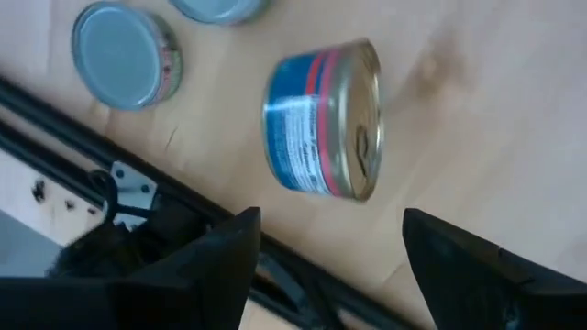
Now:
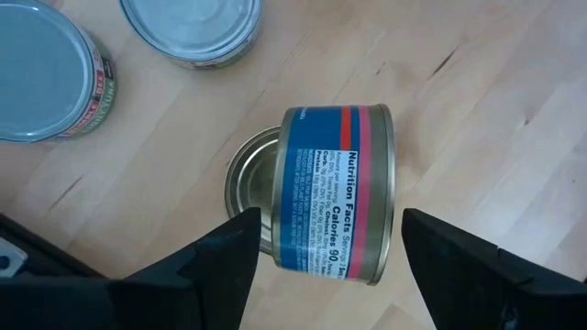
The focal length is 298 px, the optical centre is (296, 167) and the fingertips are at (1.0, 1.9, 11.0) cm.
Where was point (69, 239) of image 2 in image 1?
[181, 173]
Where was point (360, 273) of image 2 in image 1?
[338, 190]
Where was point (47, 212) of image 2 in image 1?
[163, 155]
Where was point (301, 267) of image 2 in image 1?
[297, 188]
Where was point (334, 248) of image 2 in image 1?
[311, 174]
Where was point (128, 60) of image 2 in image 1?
[184, 30]
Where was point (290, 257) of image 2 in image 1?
[286, 181]
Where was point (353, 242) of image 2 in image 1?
[322, 168]
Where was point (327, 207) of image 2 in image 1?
[297, 143]
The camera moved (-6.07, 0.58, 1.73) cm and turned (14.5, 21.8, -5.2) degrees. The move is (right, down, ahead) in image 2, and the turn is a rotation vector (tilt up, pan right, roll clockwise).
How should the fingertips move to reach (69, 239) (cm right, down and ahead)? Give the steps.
Same point in image 1: (181, 173)
Lens distortion: small
Corrected for the turn = (181, 173) rotated by (-14.5, -21.8, 5.2) degrees = (6, 244)
Parallax in x = 6 − 69 = -63 px
Pixels from centre = 6 − 296 = -290 px
Depth = (focal length × move right − pixels from centre × move ahead) ÷ parallax = (298 × (-6.07) − (-290) × 1.73) ÷ (-63) = (-1808.86 − (-501.7)) ÷ (-63) = -1307.16 ÷ (-63) = 20.7 cm
Right of the camera ≈ -16.0 cm
Down from the camera ≈ 5.1 cm
From the fingertips = (right, down, depth) − fingertips = (-16.0, 5.1, 20.7) − (1.0, 1.9, 11.0) = (-17.0, 3.2, 9.7) cm
Between the fingers? no
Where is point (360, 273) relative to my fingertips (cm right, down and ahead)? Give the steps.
Same point in image 1: (338, 190)
Lens distortion: small
Corrected for the turn = (338, 190) rotated by (-14.5, -21.8, 5.2) degrees = (215, 270)
Parallax in x = 215 − 360 = -145 px
Pixels from centre = 215 − 296 = -81 px
Depth = (focal length × move right − pixels from centre × move ahead) ÷ parallax = (298 × (-6.07) − (-81) × 1.73) ÷ (-145) = (-1808.86 − (-140.13)) ÷ (-145) = -1668.73 ÷ (-145) = 11.5 cm
Right of the camera = (x − centre x) × depth ÷ focal length = (360 − 296) × 11.5 ÷ 298 = 2.5 cm
Down from the camera = (y − centre y) × depth ÷ focal length = (273 − 167) × 11.5 ÷ 298 = 4.1 cm
From the fingertips = (right, down, depth) − fingertips = (2.5, 4.1, 11.5) − (1.0, 1.9, 11.0) = (1.5, 2.2, 0.5) cm
Between the fingers? no
